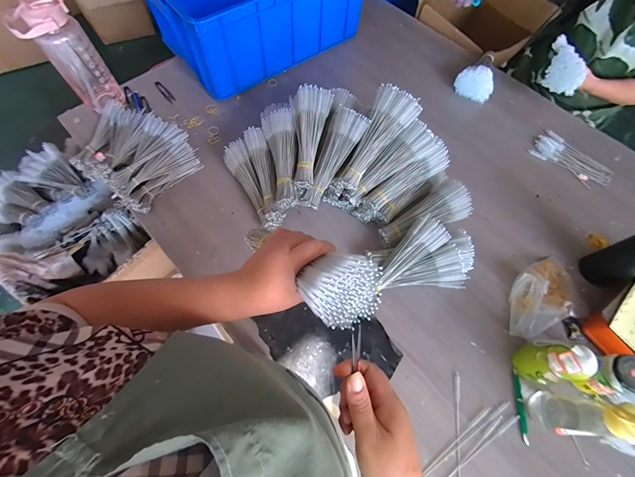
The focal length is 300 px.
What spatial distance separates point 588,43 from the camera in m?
0.956

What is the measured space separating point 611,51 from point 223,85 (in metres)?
1.173

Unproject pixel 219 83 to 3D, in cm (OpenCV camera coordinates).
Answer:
(-29.4, -46.4, 91.2)

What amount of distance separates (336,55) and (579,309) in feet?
3.385

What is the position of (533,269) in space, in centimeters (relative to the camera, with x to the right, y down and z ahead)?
(51.5, 7.5, 72.6)

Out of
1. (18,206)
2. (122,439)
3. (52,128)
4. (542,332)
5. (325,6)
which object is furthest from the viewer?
(52,128)

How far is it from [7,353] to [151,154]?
2.163 feet

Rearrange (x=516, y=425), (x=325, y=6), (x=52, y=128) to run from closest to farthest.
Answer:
(x=516, y=425) → (x=325, y=6) → (x=52, y=128)

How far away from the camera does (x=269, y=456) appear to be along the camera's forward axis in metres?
0.191

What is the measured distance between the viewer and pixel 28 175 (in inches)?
41.76

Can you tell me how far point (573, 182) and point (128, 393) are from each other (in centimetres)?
111.3

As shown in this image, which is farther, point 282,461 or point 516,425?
point 516,425

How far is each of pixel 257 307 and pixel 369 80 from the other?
93.7 cm

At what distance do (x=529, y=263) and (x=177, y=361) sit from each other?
80.4 centimetres

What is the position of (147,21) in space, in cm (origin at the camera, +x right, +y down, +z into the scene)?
(-107.6, -137.6, 193.0)

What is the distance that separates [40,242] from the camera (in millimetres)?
1079

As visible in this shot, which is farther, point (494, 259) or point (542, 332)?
point (494, 259)

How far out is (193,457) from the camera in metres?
0.198

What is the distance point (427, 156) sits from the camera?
723 mm

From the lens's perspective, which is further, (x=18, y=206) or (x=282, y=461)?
(x=18, y=206)

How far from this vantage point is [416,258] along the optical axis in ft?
2.218

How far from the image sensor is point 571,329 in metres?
0.678

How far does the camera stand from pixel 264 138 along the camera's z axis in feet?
2.498
